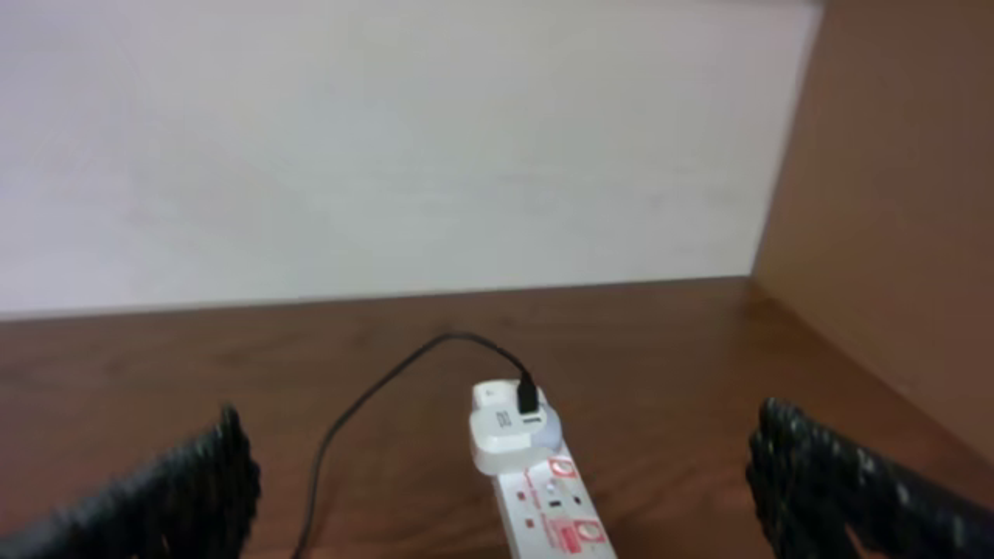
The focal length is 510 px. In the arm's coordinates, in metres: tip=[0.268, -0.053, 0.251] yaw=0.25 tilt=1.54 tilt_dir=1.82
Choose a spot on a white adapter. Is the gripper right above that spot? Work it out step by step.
White adapter: at (516, 440)
Where the gripper would land: below the image
Gap right in the image ≈ 0.023 m
Gap up in the image ≈ 0.207 m
Image right, in the arm's axes = (cos(yaw), sin(yaw)) = (cos(0.25), sin(0.25)) = (0.969, 0.247)
Image up, in the arm's axes = (-sin(yaw), cos(yaw)) = (-0.247, 0.969)
Move = gap right × image right + gap up × image up = 0.023 × (0.969, 0.247) + 0.207 × (-0.247, 0.969) = (-0.029, 0.206) m
Target = tip + move = (0.268, -0.053) + (-0.029, 0.206) = (0.239, 0.153) m
Length of the move = √((-0.029)² + 0.206²) = 0.208 m
Lined up (within 0.02 m)? 0.208 ≥ 0.02, so no
